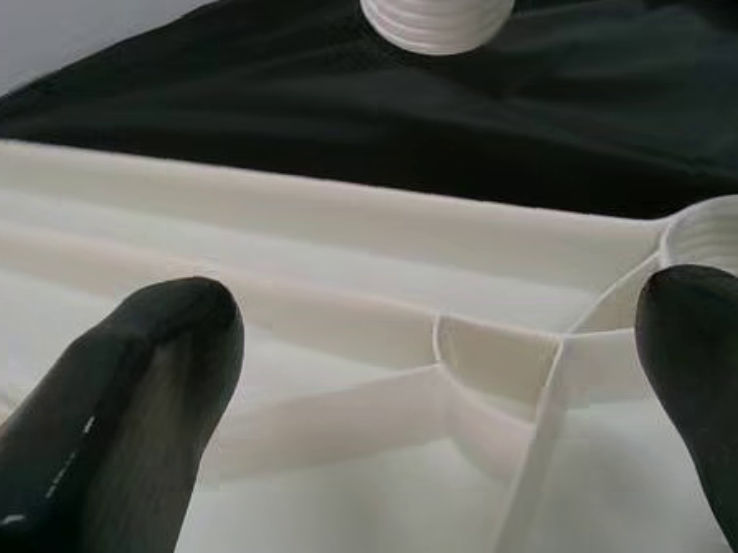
Question: Does the spot at (x=167, y=352) or the spot at (x=56, y=94) sit farther from the camera?
Answer: the spot at (x=56, y=94)

Question: Does the spot at (x=405, y=441) or the spot at (x=2, y=4) sit farther from the camera?
Answer: the spot at (x=2, y=4)

Question: Does the spot at (x=149, y=208) or the spot at (x=106, y=27) sit farther from the camera?
Answer: the spot at (x=106, y=27)

Question: Depth to the spot at (x=106, y=363), please. Measure in inches.
Answer: approx. 2.7 inches

Question: What's the straight distance from the spot at (x=106, y=27) over to the spot at (x=2, y=4), in inches?
Answer: approx. 3.0 inches

